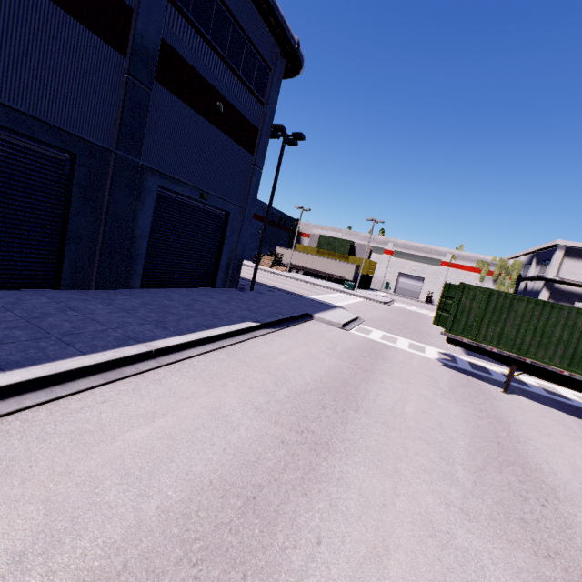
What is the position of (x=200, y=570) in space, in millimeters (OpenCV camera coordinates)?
(-875, 2703, 2812)

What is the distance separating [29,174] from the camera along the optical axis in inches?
335

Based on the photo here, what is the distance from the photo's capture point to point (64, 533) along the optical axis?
2.85 meters

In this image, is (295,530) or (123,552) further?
(295,530)

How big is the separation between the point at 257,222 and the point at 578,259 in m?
55.0

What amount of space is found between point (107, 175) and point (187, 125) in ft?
14.2

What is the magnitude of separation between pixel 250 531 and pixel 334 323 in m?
12.3

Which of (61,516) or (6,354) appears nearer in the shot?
(61,516)

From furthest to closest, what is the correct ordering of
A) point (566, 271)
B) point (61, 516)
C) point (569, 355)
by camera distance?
point (566, 271) > point (569, 355) > point (61, 516)

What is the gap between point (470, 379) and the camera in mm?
11516

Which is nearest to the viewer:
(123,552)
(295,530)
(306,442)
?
(123,552)

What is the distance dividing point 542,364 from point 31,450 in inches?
533

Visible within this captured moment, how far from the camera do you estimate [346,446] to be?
529 centimetres

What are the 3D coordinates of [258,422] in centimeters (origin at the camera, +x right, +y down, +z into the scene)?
(-60, 244, 541)

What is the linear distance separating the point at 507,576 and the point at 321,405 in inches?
148

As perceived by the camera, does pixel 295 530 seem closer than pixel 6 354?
Yes

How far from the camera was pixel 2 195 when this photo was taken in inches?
320

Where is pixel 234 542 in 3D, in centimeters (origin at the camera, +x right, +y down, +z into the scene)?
(-62, 272, 315)

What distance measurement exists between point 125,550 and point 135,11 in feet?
45.4

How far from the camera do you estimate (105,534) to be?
2.93 m

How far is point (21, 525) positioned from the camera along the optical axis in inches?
112

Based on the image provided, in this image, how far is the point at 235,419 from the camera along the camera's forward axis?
532 cm

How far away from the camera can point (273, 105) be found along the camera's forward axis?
17016mm
